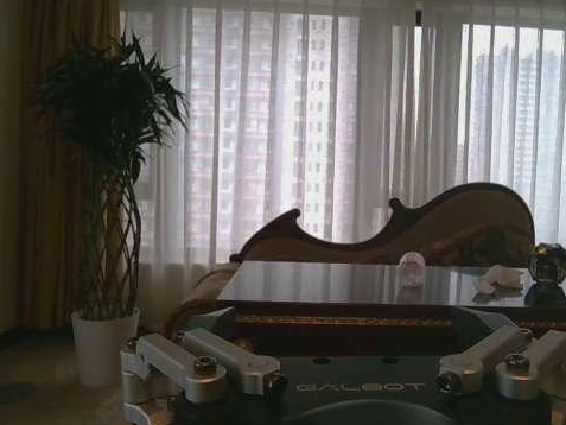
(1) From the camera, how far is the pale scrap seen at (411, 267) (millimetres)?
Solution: approximately 1137 mm
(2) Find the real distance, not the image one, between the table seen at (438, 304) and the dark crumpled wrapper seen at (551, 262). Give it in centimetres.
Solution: approximately 40.1 cm
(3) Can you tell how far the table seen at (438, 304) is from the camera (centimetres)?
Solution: approximately 88.2 cm
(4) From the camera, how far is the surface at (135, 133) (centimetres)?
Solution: approximately 238.0 cm
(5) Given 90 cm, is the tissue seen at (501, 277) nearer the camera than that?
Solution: no
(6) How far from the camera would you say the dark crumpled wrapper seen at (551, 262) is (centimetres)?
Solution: approximately 107.6 cm
